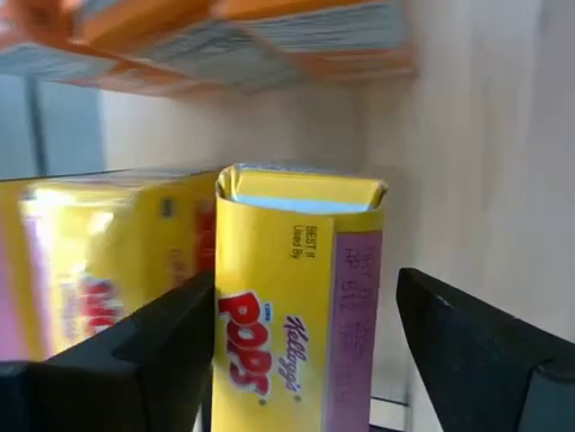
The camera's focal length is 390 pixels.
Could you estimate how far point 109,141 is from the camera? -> roughly 0.25 m
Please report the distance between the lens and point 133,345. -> roughly 0.06 m
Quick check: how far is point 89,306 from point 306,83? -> roughly 0.15 m
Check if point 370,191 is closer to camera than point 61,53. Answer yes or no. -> yes
